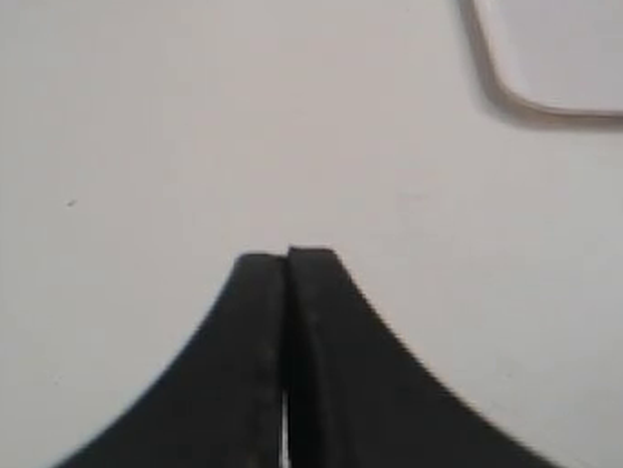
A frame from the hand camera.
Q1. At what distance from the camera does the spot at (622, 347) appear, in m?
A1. Looks like 0.362 meters.

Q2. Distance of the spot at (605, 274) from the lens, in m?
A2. Somewhere near 0.388 meters.

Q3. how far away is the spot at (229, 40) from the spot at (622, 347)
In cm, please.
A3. They're about 27.4 centimeters apart.

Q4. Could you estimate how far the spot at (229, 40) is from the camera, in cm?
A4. Roughly 51.3 centimeters from the viewpoint.

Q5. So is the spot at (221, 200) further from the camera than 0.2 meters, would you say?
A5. yep

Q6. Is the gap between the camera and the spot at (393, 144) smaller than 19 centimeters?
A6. nope

